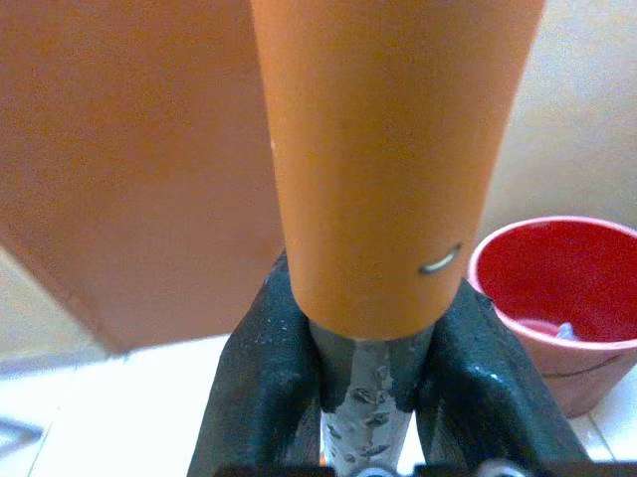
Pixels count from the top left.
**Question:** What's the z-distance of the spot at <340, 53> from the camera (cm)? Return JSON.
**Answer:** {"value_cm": 4.6}

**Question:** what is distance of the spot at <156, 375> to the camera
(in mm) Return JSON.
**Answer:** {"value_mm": 954}

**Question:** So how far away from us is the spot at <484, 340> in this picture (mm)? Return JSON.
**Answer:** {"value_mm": 63}

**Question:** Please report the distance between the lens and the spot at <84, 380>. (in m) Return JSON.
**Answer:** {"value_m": 0.981}

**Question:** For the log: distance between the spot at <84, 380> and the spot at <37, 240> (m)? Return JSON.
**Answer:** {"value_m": 0.396}

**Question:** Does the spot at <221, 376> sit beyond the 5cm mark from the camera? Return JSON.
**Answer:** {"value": true}

